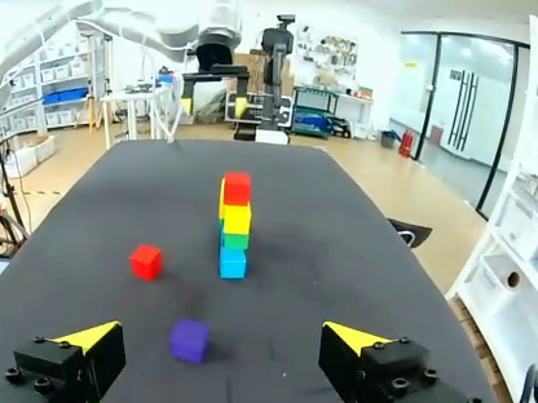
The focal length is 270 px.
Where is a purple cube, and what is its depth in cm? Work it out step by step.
Pixel: (188, 340)
Endpoints: (171, 336), (206, 343)
Apparent span = sqrt((206 - 171)^2 + (343 - 336)^2) = 36 px
True span ≈ 3.2 cm
Depth = focal length * true span / apparent span = 270 * 3.2 / 36 = 24.0 cm
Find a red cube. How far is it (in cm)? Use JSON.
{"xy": [148, 262], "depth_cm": 32.0}
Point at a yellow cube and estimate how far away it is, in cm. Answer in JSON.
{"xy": [237, 215], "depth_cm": 32.1}
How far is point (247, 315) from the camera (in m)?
0.298
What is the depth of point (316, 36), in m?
3.511
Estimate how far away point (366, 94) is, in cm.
392.2
